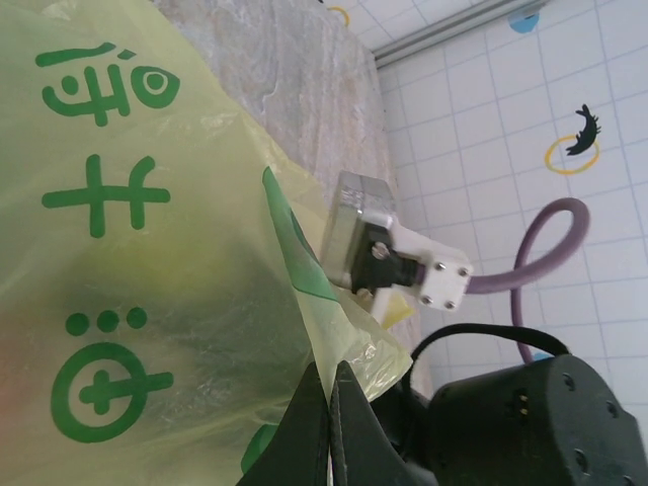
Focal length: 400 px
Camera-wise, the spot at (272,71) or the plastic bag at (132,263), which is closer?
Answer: The plastic bag at (132,263).
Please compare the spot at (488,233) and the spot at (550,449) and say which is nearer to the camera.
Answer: The spot at (550,449).
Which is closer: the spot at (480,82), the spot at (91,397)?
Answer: The spot at (91,397).
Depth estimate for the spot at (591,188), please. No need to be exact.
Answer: 66 centimeters.
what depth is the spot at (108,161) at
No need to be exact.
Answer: 17 centimeters.
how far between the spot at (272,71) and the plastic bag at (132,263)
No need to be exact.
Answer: 36 centimeters.
